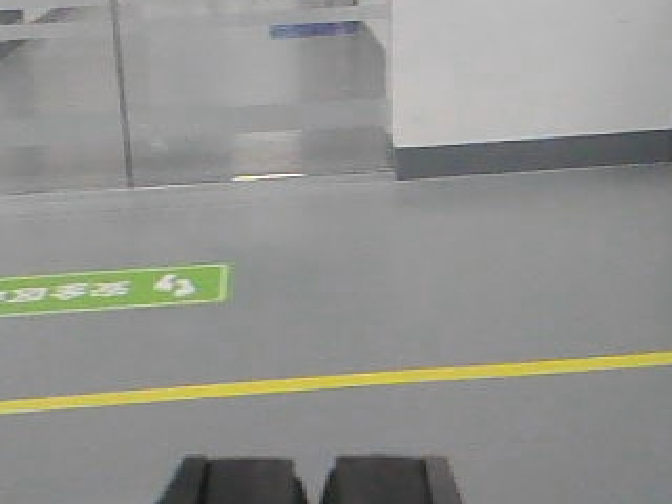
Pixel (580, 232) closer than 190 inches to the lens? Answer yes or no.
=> Yes
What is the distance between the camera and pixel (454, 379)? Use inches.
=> 82.5 inches
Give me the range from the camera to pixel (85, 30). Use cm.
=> 316.1 centimeters
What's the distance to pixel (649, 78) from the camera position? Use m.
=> 3.383 meters
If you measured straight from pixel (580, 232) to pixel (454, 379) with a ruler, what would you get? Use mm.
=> 937 millimeters
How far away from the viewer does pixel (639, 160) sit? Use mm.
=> 3467 millimeters
